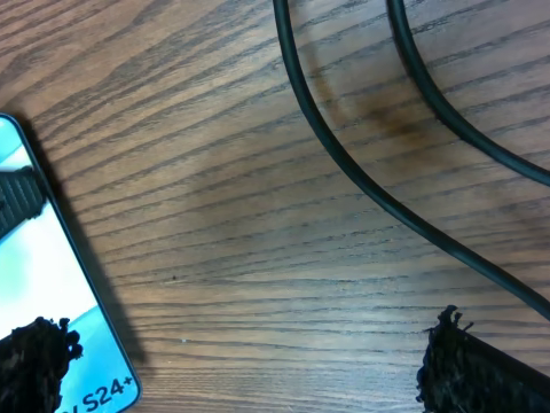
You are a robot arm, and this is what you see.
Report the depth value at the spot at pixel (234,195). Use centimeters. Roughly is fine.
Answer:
About 16 cm.
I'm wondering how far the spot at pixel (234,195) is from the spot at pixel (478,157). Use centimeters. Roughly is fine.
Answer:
About 9 cm.
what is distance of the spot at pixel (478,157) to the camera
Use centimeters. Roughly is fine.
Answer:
About 13 cm.
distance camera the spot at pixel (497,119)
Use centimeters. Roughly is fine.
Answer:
About 13 cm.
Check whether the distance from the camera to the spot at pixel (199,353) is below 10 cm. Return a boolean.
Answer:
False
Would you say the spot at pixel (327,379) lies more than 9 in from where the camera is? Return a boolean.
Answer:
False
